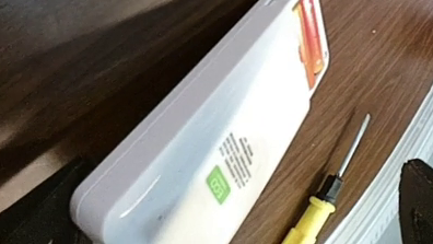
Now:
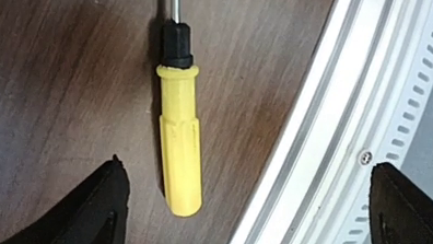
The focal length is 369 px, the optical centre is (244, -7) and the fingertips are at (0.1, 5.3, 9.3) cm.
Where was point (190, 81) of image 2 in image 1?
[325, 212]
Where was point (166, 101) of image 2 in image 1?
[304, 218]
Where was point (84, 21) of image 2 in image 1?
[302, 154]
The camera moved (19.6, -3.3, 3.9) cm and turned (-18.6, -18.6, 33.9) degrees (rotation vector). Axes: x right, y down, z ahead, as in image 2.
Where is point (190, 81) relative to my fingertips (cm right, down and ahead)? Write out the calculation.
Match in image 1: (325, 212)
Lens distortion: too large to triangulate
Estimated depth: about 15.9 cm
Right of the camera = (x - centre x) * depth / focal length = (190 - 244) * 15.9 / 369 = -2.3 cm
Down from the camera = (y - centre y) * depth / focal length = (81 - (-7)) * 15.9 / 369 = 3.8 cm
From the fingertips = (right, down, depth) - fingertips = (-2.3, 3.8, 15.9) - (0.1, 5.3, 9.3) = (-2.4, -1.5, 6.6) cm
Between the fingers? no
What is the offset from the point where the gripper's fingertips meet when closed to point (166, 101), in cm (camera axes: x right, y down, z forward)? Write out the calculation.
Match in image 1: (304, 218)
Lens distortion: too large to triangulate
Estimated depth: about 15.6 cm
Right of the camera: about -3.5 cm
Down from the camera: about 4.8 cm
From the fingertips = (right, down, depth) - fingertips = (-3.5, 4.8, 15.6) - (0.1, 5.3, 9.3) = (-3.6, -0.5, 6.3) cm
Between the fingers? no
